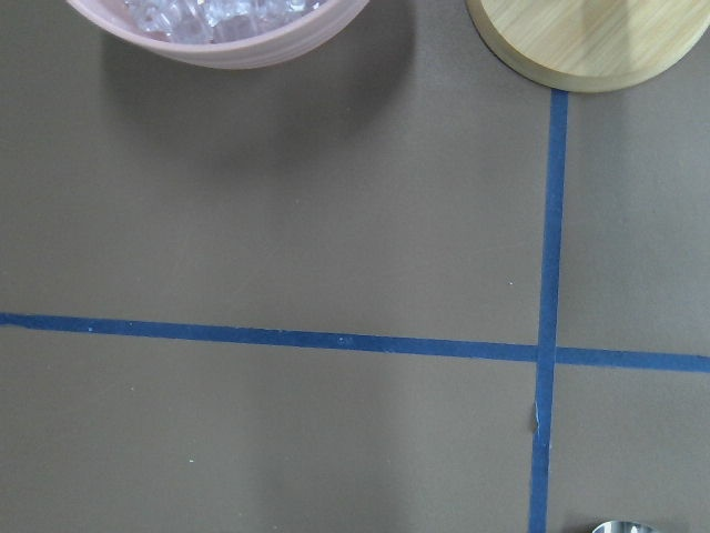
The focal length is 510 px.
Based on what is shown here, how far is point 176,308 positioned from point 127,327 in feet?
0.117

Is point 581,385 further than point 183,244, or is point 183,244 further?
point 183,244

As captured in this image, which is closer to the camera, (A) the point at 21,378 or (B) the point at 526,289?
(B) the point at 526,289

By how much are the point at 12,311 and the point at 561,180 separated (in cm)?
36.2

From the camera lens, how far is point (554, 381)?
304 mm

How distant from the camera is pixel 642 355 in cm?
29.9

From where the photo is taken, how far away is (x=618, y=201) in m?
0.302

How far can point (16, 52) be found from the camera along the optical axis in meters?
0.344

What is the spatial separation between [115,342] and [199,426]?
7.7 centimetres

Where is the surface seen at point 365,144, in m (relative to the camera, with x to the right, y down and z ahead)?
(0.006, -0.074, 0.318)

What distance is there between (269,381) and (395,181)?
147 mm

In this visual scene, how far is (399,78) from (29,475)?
0.352 meters

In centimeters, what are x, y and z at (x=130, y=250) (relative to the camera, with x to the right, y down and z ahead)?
(-14.7, -0.9, 33.3)

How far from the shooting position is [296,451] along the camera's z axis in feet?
1.046

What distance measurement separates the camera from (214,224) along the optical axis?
0.327 m

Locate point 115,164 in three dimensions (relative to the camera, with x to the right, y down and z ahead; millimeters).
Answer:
(-157, -65, 335)

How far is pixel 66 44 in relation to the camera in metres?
0.341

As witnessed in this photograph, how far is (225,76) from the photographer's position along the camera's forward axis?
12.93 inches

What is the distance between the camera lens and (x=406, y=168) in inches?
12.42

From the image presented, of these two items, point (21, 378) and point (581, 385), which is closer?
point (581, 385)

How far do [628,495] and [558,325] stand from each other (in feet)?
0.347
